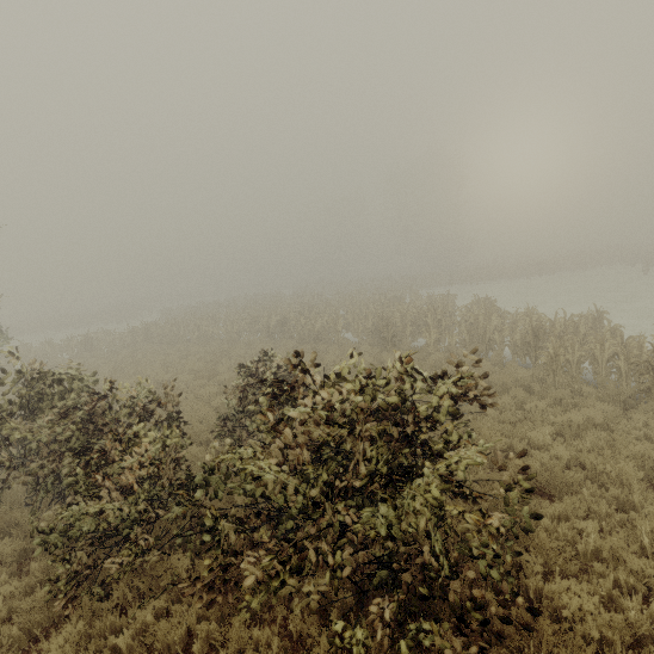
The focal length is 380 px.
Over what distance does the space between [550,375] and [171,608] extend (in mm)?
11158

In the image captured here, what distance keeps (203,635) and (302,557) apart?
2129mm

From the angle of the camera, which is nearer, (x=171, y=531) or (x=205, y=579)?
(x=205, y=579)

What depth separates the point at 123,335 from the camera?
89.6ft

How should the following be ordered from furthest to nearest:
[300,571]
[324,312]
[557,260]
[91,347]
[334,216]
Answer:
[334,216], [557,260], [91,347], [324,312], [300,571]

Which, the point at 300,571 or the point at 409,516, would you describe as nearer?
the point at 409,516

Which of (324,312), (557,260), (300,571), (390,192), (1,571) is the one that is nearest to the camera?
(300,571)

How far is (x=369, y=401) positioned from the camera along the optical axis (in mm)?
5027

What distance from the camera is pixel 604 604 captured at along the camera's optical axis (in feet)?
17.4

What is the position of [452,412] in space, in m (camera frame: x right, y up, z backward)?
(1.49, -1.01, -4.71)

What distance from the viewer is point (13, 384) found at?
23.5 ft

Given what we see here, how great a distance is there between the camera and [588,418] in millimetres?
9704

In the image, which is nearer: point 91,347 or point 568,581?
point 568,581

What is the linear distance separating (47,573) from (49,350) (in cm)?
2453

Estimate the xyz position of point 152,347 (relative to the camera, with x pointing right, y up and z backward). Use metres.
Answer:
(-11.83, -1.36, -25.11)

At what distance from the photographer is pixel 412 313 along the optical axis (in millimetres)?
19444

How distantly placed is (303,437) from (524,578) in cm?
396

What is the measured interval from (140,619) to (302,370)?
13.7ft

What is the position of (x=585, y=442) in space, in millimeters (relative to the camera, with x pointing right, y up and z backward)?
(5393, -2394, -8478)
